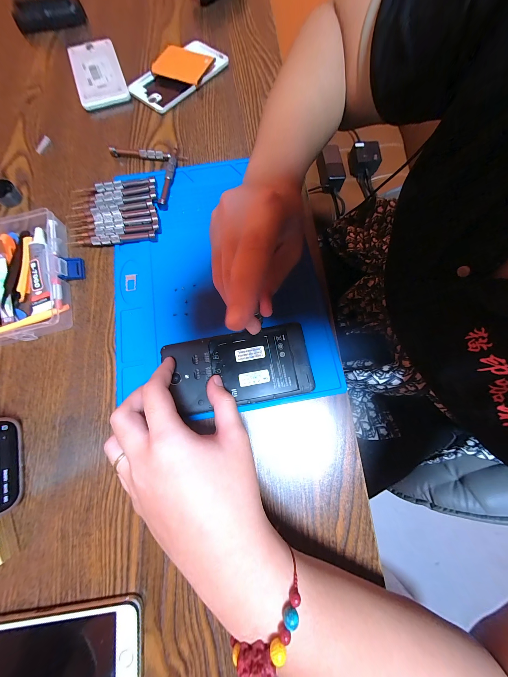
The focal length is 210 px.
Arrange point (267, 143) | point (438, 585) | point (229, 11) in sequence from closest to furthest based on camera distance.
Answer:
point (267, 143) → point (229, 11) → point (438, 585)

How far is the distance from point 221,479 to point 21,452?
214 mm

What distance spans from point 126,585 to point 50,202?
0.434 m

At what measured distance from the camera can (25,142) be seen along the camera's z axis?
31.0 centimetres

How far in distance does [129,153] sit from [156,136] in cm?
5.9

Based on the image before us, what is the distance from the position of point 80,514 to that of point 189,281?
0.804 ft

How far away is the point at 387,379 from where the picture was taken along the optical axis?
0.314m

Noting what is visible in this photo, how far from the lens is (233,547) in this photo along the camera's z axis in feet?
0.410

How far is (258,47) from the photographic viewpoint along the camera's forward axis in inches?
13.54

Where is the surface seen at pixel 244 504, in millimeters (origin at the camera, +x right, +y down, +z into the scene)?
(-6, 106, 137)

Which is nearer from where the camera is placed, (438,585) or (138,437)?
(138,437)

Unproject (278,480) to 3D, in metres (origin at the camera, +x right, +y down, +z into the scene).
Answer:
(0.023, 0.132, 0.200)

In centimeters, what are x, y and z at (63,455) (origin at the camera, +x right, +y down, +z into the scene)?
(-18.2, 11.2, 20.5)

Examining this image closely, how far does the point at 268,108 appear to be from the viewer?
0.771 feet

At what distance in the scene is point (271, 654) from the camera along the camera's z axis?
0.363ft

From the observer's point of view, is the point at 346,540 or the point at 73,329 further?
the point at 73,329

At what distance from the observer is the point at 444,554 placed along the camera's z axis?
0.805 m

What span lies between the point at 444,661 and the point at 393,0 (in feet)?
1.623

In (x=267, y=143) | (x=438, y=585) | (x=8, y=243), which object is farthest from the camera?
(x=438, y=585)

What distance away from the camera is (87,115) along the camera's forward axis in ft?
1.061

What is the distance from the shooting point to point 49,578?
0.598ft

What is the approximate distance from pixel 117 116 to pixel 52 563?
55.2 cm

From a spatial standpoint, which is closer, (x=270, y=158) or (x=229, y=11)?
(x=270, y=158)
